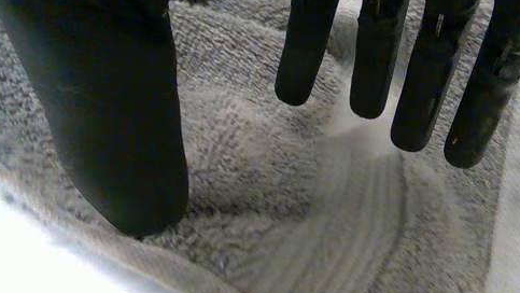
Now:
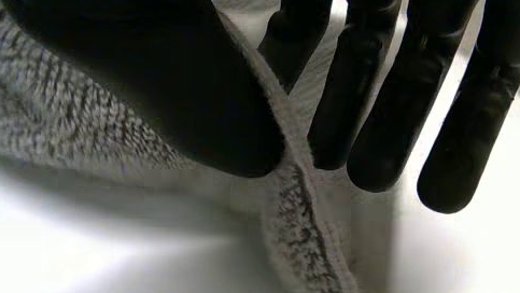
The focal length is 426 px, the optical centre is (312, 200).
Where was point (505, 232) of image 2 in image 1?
out of view
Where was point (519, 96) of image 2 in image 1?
out of view
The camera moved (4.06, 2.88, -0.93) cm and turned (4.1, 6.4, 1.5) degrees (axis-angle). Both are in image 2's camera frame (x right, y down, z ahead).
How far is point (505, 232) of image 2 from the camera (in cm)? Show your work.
In image 1: out of view, so can't triangulate
Depth ≈ 37.6 cm
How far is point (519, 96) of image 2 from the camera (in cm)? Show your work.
In image 1: out of view, so can't triangulate
Depth ≈ 56.7 cm
